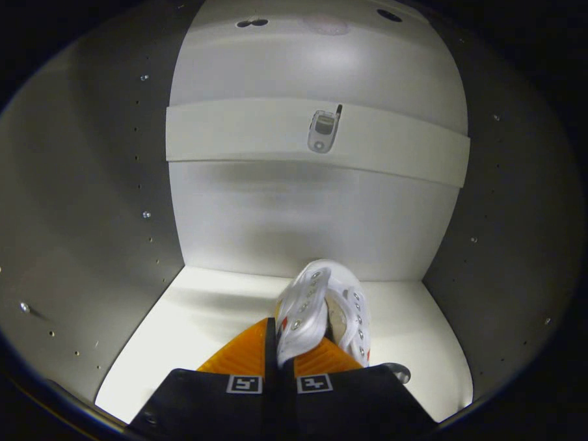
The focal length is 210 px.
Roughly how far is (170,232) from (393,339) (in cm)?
28.1

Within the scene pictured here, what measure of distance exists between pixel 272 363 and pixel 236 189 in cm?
17.9

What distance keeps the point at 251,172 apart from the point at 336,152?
0.084 m

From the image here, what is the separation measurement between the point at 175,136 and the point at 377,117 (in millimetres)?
202

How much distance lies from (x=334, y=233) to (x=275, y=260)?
3.09 inches

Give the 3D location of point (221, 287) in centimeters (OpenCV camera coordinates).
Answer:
(-8.4, 9.0, 22.7)

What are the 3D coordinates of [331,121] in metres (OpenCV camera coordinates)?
(0.035, -0.104, 0.174)

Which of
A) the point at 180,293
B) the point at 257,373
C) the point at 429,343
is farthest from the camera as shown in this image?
the point at 180,293

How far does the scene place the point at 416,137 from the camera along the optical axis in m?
0.174

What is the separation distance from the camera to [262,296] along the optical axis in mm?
219

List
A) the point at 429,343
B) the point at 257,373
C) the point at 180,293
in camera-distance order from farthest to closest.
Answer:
the point at 180,293 → the point at 429,343 → the point at 257,373

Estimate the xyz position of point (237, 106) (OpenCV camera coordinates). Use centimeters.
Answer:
(-5.1, -12.5, 17.0)

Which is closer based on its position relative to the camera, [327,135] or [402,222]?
[327,135]

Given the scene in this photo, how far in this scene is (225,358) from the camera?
7.9 cm

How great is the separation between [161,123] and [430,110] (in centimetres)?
28.2

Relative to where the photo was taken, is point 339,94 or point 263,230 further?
point 263,230

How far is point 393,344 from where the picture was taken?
158 mm

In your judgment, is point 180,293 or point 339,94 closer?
point 339,94

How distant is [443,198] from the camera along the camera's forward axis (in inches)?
7.83

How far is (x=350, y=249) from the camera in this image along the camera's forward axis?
0.234 meters

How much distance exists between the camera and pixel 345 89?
0.161 metres

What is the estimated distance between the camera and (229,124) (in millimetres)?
178

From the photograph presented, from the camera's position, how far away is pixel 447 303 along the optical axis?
18.9 centimetres
